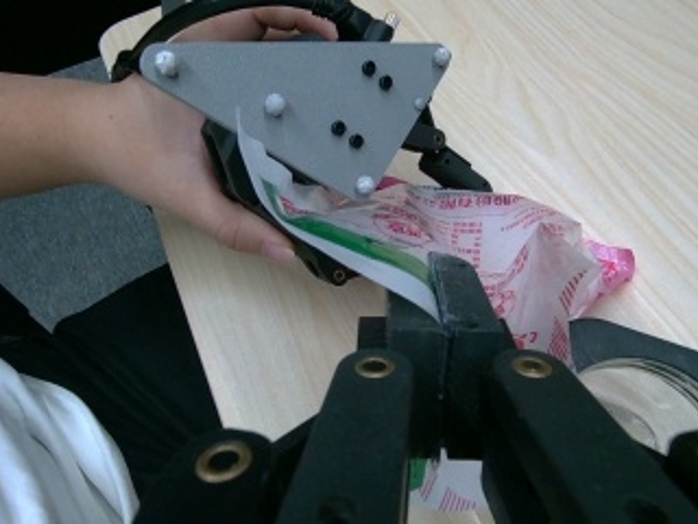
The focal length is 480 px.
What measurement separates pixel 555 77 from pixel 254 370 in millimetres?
271

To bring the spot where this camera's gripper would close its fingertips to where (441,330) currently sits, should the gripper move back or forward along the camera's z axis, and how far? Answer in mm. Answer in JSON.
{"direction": "back", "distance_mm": 31}

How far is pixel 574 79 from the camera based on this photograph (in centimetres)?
31.0

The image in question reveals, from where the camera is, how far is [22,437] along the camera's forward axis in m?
0.280

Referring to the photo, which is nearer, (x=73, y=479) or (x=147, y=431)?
(x=73, y=479)

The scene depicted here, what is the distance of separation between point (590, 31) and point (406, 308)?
0.338 meters

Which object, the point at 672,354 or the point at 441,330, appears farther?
the point at 672,354

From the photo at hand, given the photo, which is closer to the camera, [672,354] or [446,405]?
[446,405]

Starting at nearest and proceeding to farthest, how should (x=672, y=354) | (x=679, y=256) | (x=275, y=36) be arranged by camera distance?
(x=672, y=354)
(x=275, y=36)
(x=679, y=256)

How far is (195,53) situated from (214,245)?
0.185m

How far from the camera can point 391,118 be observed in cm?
14.9

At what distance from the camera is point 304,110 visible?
13.5cm

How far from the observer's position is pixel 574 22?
0.333 m

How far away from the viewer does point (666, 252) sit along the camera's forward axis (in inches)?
9.70

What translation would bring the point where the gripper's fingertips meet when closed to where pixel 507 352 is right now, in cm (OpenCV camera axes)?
(0.8, 0.8, -3.6)

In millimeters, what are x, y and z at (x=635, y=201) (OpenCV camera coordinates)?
(167, -35, 263)

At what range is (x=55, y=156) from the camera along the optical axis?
0.749ft

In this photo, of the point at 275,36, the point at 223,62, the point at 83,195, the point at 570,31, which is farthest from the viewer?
the point at 83,195

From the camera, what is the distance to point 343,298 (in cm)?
26.5

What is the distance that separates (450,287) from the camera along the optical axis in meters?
0.093

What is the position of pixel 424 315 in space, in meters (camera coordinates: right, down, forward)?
(0.014, 0.010, 0.086)

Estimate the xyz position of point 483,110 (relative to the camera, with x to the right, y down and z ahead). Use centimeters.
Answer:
(9.0, -10.1, 30.9)

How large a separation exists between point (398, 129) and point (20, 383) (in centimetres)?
29.4

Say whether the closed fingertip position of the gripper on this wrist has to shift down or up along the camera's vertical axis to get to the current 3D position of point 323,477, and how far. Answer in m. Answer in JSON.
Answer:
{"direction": "down", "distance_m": 0.017}

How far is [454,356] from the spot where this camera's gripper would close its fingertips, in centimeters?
3.5

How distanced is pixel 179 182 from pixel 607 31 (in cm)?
31.1

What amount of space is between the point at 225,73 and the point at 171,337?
276 millimetres
